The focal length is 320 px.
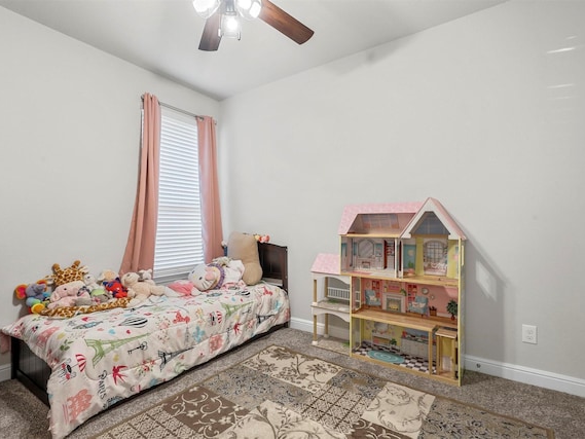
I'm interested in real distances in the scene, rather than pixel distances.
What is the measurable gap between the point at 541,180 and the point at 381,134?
118 cm

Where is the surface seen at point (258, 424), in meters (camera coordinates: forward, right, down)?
(1.70, -0.18, 1.10)

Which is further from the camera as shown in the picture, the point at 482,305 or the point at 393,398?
the point at 482,305

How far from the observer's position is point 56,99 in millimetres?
2526

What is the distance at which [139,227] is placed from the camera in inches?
117

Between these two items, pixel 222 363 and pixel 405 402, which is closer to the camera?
pixel 405 402

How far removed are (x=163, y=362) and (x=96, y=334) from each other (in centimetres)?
48

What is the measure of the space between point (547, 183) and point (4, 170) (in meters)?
3.73

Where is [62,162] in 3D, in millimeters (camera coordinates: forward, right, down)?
(2556, -1855, -455)

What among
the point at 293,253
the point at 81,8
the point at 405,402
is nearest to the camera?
the point at 405,402

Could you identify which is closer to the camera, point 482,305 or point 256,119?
point 482,305

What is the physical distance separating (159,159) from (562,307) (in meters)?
3.54

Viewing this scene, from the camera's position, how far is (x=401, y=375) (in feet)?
7.39

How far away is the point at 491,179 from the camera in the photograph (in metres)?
2.27

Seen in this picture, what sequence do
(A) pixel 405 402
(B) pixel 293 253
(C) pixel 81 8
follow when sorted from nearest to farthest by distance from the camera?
(A) pixel 405 402 < (C) pixel 81 8 < (B) pixel 293 253

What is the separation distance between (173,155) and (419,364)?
9.95ft

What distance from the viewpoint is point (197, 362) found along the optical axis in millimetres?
2334

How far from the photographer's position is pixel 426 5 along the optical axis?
89.4 inches

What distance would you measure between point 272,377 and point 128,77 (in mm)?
2934

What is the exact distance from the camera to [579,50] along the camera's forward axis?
2.00 metres

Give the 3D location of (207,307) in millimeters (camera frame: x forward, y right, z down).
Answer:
(2491, -669, 694)

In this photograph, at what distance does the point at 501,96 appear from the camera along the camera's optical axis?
7.37 feet

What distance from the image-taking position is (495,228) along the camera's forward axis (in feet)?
7.43
